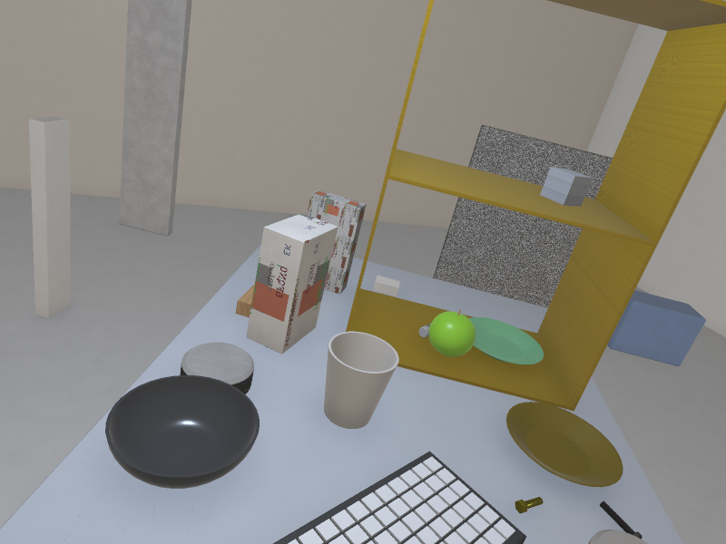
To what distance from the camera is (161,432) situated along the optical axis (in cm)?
51.8

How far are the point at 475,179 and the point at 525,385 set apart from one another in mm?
326

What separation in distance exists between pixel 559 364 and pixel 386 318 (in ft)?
0.97

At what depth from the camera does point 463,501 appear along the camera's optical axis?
51.1cm

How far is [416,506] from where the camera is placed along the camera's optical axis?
1.628 feet

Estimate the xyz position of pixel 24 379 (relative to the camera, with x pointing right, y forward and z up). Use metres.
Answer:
(-1.025, 1.511, -0.326)

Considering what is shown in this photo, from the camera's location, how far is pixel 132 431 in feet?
1.63

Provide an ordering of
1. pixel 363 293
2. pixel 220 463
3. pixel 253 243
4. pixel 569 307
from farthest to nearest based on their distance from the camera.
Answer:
pixel 253 243
pixel 363 293
pixel 569 307
pixel 220 463

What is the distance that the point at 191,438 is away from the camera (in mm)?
522

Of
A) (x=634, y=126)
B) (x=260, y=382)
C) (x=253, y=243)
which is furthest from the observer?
(x=253, y=243)

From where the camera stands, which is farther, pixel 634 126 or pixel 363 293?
pixel 363 293

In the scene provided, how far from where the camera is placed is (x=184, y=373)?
574mm

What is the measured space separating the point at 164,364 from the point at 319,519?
0.29m

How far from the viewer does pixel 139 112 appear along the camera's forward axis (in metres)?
2.44

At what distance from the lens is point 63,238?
1761 mm

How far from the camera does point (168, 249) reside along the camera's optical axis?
2.53 meters

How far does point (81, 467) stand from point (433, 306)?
648mm

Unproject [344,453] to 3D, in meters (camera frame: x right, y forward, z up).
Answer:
(-0.021, 0.557, -0.203)

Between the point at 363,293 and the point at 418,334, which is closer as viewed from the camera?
the point at 418,334

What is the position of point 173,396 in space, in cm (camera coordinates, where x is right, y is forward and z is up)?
(-20.5, 54.1, -13.5)

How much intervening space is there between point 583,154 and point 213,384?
1501mm

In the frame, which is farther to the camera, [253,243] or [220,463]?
[253,243]

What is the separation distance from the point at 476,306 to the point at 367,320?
281 mm
